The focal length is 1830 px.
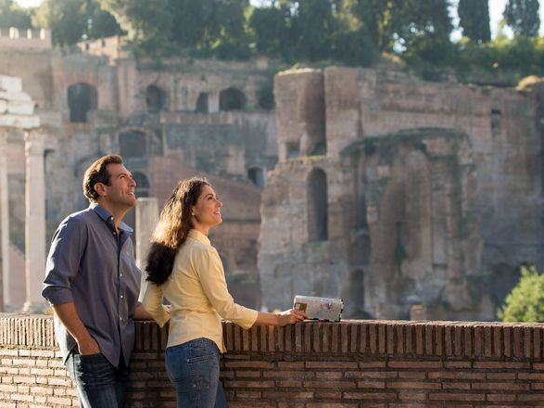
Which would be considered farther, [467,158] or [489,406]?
[467,158]

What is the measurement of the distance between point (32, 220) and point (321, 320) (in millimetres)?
35389

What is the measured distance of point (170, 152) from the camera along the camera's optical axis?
62486 millimetres

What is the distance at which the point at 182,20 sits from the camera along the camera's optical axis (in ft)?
224

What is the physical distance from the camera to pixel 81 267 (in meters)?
10.3

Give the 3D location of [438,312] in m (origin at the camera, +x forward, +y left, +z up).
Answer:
(50.70, -4.63, -2.99)

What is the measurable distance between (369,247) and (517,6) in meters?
25.7

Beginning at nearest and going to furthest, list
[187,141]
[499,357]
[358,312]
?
[499,357] < [358,312] < [187,141]

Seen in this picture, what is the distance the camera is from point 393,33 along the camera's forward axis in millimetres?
68604

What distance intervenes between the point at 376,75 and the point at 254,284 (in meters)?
7.94

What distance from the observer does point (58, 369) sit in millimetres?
11217

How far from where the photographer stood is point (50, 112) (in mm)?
61693

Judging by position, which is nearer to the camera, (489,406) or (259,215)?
(489,406)

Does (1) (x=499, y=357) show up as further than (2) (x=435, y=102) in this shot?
No

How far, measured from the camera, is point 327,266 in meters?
52.4

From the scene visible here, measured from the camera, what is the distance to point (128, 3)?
66839mm

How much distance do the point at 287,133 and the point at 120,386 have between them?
4421 cm

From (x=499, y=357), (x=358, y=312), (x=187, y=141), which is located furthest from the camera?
(x=187, y=141)

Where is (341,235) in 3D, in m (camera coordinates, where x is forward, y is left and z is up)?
(52.99, -2.01, -0.90)

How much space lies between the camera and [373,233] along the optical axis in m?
52.5

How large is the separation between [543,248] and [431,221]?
7.59 m

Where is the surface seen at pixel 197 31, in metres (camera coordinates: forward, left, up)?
(68.76, 2.79, 6.46)

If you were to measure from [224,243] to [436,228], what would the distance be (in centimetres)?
831
